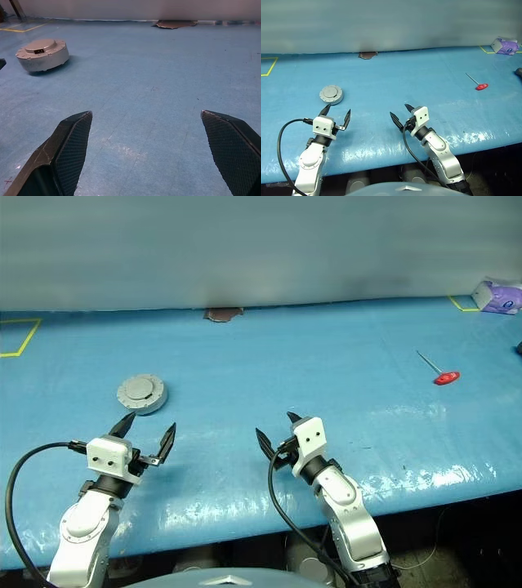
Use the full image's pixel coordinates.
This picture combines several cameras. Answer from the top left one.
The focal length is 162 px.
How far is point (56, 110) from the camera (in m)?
0.249
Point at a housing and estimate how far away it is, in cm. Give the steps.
Pixel: (41, 61)
Endpoints: (19, 62), (66, 46)
Apparent size = sqrt((66 - 19)**2 + (62 - 46)**2) = 50 px
Physical size ~ 9.8 cm
Depth = focal length * physical size / apparent size = 162 * 9.8 / 50 = 31.8 cm
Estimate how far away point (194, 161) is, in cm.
16.2
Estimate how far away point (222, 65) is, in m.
0.294
